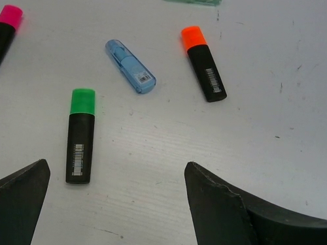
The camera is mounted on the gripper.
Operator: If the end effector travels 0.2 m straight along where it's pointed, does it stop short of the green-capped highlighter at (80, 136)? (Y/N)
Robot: N
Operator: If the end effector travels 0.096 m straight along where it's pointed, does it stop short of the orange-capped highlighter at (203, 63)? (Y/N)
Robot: Y
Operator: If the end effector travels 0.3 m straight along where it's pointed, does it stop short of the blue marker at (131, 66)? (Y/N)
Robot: N
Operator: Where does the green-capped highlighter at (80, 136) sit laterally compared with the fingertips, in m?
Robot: 0.042 m to the left, roughly.
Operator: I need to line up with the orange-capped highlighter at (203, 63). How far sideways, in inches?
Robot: Roughly 3.8 in to the right.
